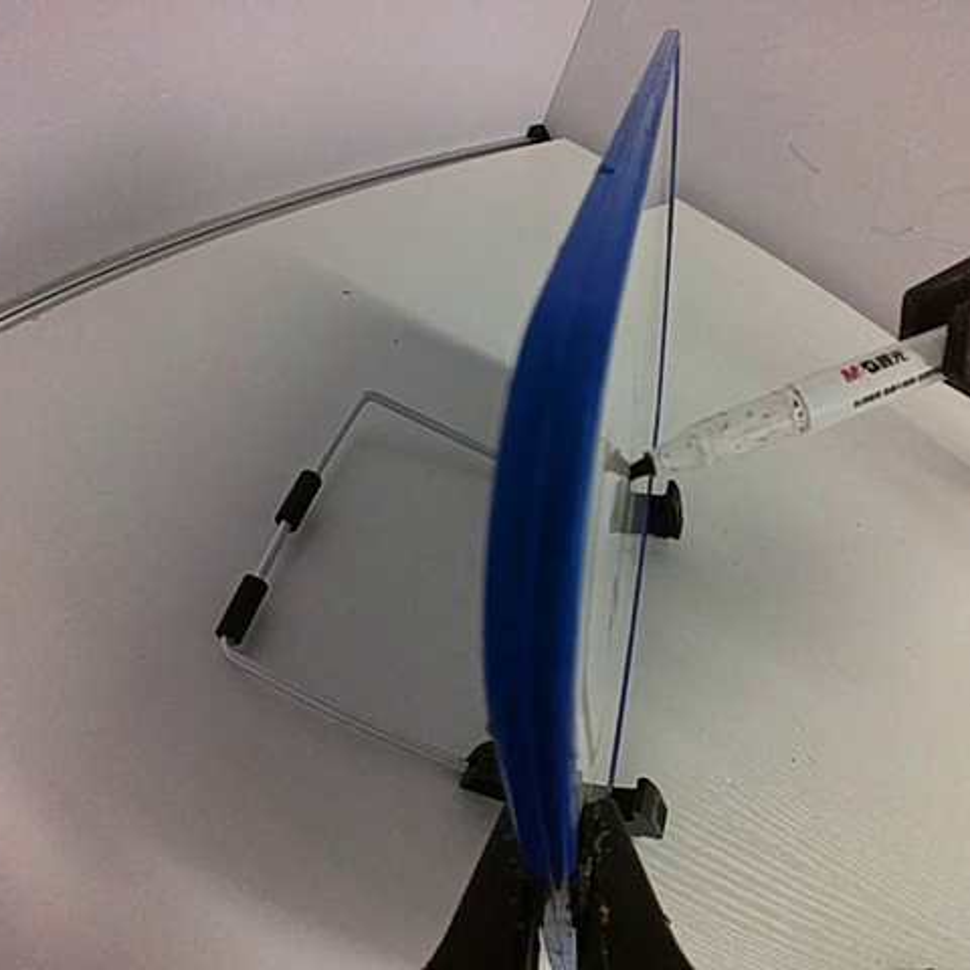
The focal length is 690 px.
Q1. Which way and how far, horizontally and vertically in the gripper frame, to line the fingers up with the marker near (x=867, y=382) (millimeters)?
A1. 56 millimeters to the right, 51 millimeters up

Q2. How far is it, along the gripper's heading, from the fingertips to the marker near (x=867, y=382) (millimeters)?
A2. 53 millimeters

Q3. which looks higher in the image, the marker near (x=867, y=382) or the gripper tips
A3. the marker near (x=867, y=382)

